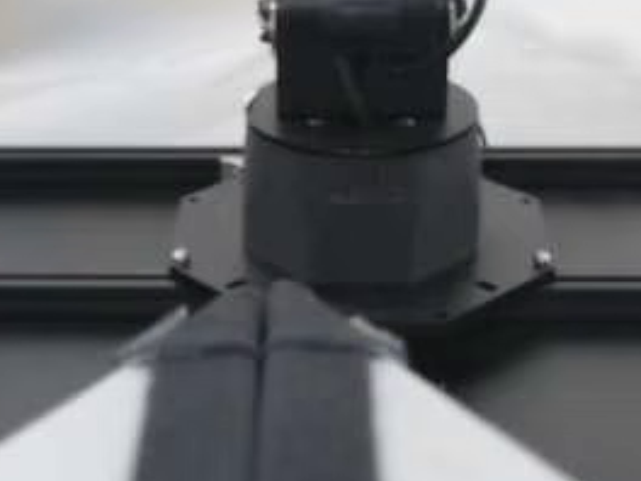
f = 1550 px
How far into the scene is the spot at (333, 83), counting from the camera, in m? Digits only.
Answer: 0.697
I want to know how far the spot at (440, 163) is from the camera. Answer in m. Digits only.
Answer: 0.708
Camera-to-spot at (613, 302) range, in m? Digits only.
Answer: 0.750
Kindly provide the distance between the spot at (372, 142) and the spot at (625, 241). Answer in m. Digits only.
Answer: 0.186
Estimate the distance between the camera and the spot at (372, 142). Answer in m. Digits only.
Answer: 0.702
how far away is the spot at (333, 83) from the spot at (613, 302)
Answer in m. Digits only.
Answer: 0.176
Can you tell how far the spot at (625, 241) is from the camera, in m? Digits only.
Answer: 0.821
